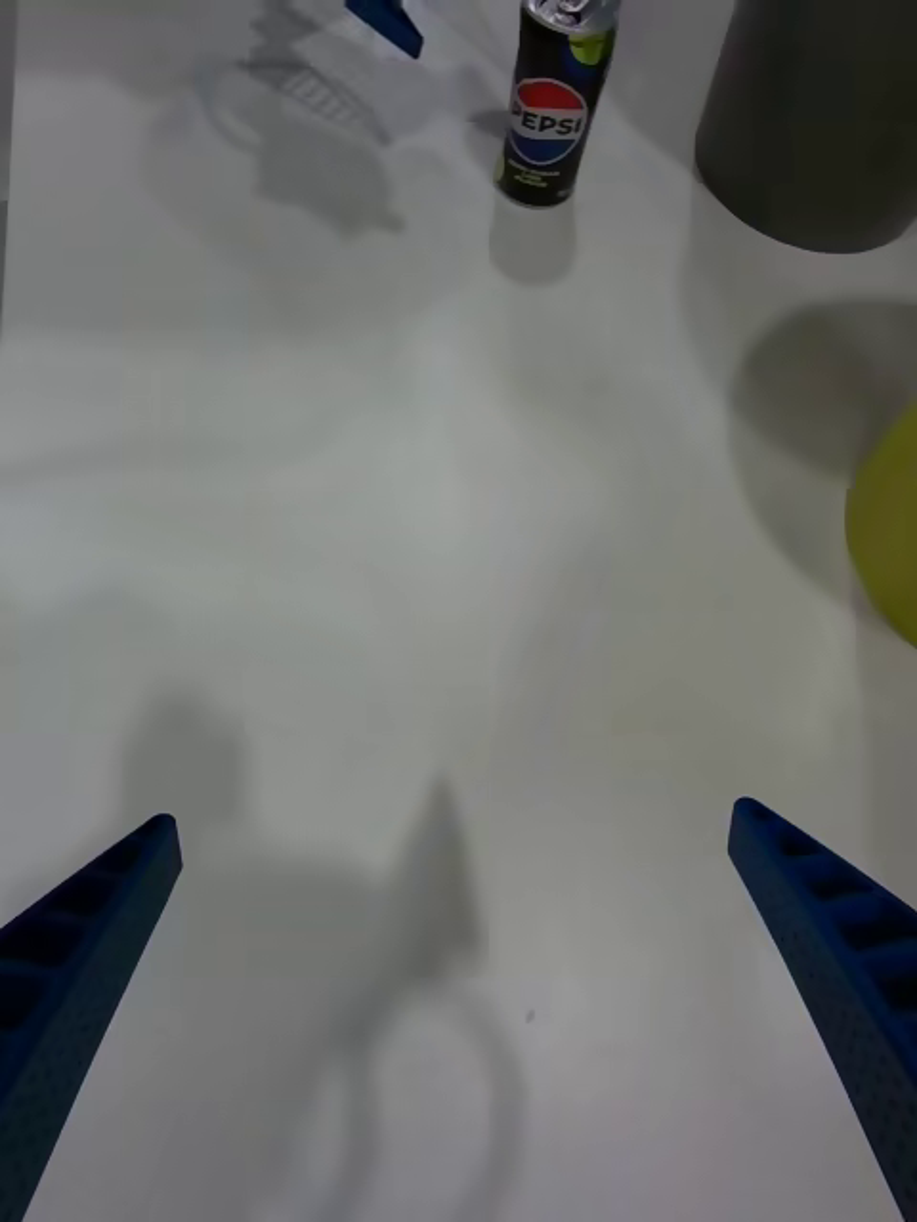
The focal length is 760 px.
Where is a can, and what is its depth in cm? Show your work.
Position in the image: (545, 104)
Opposite edges: (511, 95), (594, 107)
Size in the image = sqrt((594 - 511)**2 + (107 - 95)**2) = 84 px
True size ~ 4.7 cm
Distance = focal length * true size / size in the image = 760 * 4.7 / 84 = 42.5 cm
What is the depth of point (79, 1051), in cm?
9.7
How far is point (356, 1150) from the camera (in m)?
0.27
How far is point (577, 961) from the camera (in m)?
0.30
